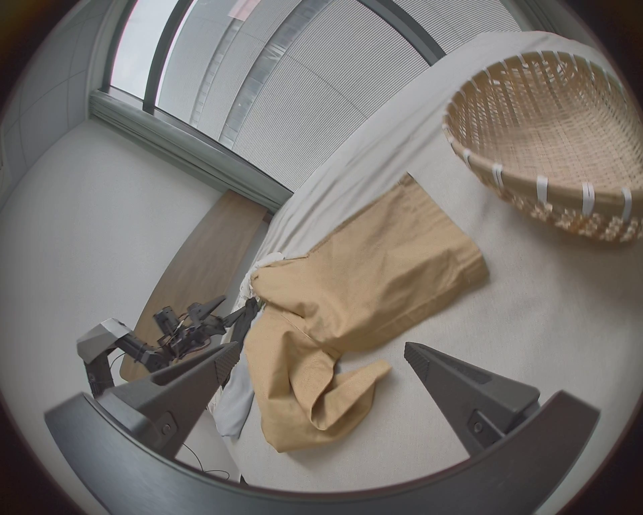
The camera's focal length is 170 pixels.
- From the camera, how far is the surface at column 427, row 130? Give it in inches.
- 11.2 inches
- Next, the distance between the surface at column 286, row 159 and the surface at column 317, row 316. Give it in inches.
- 50.5 inches
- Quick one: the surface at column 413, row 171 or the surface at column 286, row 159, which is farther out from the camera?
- the surface at column 286, row 159
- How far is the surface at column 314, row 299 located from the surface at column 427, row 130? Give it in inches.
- 16.3 inches
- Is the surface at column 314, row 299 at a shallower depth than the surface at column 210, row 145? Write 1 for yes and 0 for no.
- 1
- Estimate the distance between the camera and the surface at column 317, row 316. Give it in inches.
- 9.2 inches
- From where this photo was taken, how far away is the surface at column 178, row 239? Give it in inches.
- 38.0 inches
